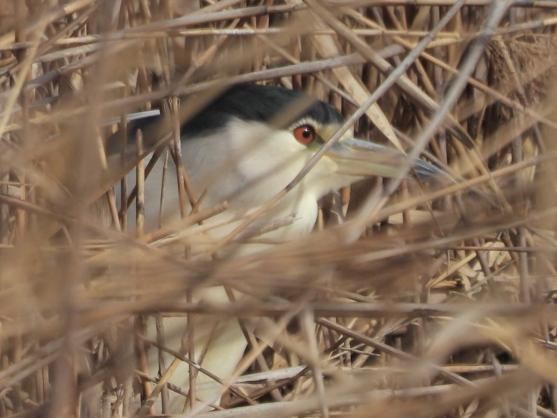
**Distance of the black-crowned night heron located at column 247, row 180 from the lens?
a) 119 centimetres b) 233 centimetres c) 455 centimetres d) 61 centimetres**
d) 61 centimetres

